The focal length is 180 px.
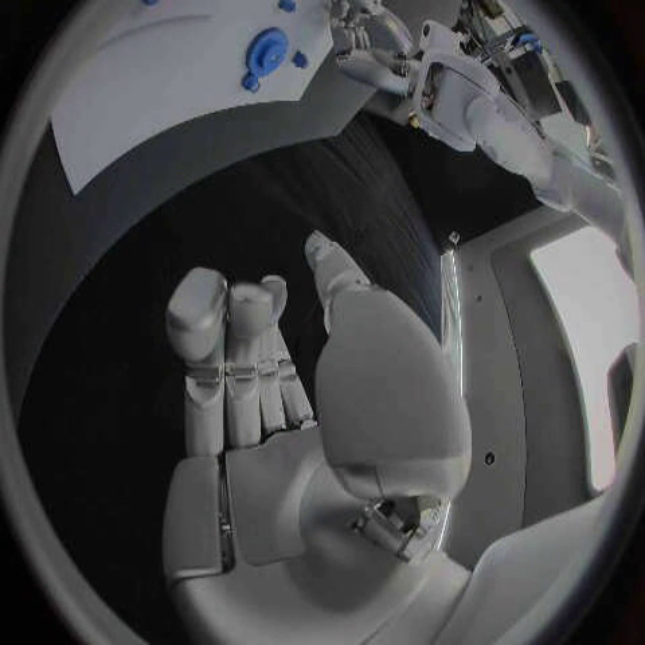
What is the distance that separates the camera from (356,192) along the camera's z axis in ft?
3.860

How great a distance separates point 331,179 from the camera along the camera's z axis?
1027 millimetres

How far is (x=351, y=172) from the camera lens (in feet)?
3.877

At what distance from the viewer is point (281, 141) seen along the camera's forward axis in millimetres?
361

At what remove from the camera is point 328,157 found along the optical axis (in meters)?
1.048

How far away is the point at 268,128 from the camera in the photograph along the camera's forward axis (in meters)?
0.281

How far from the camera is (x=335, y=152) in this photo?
1.106 m

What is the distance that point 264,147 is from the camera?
329 millimetres

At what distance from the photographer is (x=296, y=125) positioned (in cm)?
34.5
